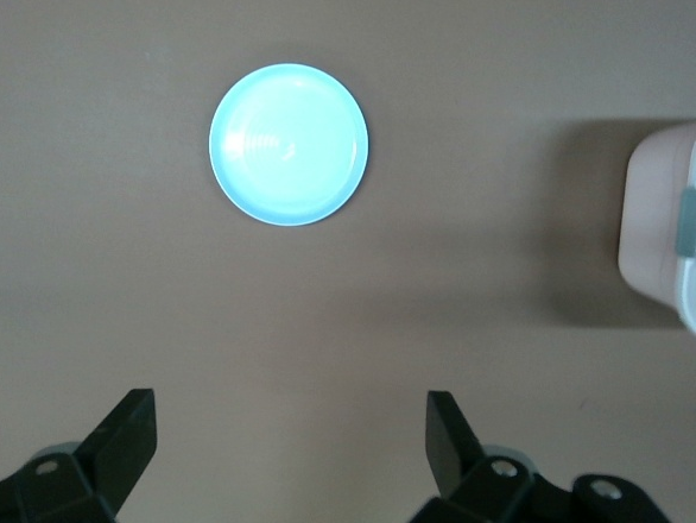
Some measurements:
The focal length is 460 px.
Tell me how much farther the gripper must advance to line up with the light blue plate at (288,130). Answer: roughly 39.8 cm
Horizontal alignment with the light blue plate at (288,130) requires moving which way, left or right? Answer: left
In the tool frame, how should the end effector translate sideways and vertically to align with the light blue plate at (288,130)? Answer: left by 2.8 cm, then up by 16.1 cm
